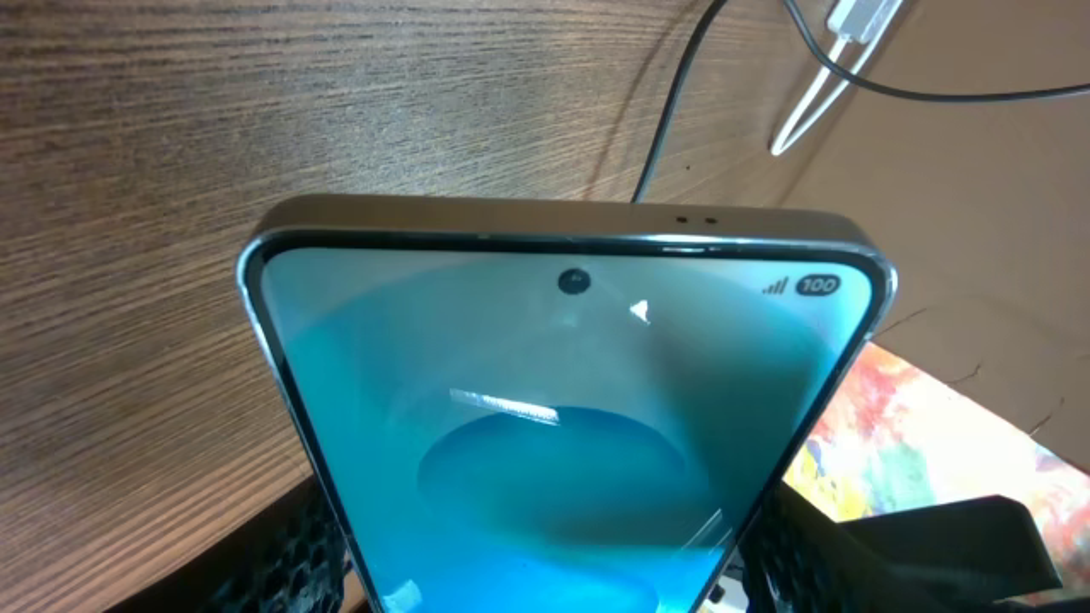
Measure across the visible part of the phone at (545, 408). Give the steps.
Physical size ≈ 6.8 cm
Endpoints: (286, 401), (815, 417)
Size in pixels = √((815 − 286)² + (417 − 401)²) = 529 px
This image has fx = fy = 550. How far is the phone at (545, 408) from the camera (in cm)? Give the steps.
Depth = focal length × physical size / size in pixels = 550 × 6.8 / 529 = 7.1 cm
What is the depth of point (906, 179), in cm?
69.7
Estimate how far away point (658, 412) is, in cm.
7.2
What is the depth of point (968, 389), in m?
0.75
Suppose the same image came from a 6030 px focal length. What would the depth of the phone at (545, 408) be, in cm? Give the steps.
Depth = focal length × physical size / size in pixels = 6030 × 6.8 / 529 = 77.5 cm
